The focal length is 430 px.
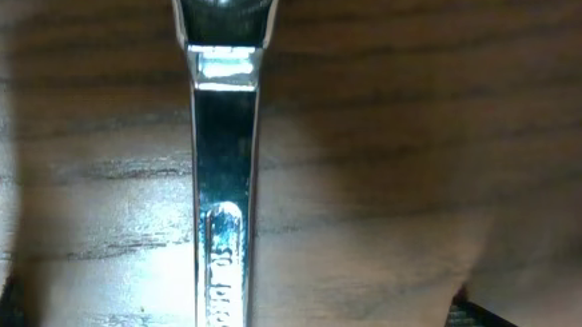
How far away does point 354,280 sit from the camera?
92mm

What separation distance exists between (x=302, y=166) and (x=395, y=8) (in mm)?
29

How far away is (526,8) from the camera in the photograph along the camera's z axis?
7.1 centimetres

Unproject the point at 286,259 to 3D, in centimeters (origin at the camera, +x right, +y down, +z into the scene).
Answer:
(-0.1, 2.0, 8.8)

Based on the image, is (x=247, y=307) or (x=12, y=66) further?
(x=247, y=307)

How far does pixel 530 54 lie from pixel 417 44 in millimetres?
18

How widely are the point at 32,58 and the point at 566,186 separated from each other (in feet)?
0.32

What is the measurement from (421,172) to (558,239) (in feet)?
0.11

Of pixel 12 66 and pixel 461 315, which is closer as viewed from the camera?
pixel 12 66

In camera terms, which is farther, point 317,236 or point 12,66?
point 317,236

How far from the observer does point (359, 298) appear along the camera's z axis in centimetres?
9.4

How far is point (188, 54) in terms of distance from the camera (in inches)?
2.50

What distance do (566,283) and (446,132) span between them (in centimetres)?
4.8

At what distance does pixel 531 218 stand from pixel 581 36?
34 mm

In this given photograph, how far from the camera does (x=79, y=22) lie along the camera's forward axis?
2.49 inches

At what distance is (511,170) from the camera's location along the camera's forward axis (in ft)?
0.28

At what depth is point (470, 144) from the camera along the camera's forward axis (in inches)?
3.18

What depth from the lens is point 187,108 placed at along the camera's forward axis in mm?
71

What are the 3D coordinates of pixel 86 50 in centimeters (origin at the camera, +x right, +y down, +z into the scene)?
(-3.2, -1.8, 6.5)

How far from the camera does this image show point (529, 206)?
8.8 centimetres

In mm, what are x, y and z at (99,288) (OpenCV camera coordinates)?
(-41, 27, 86)
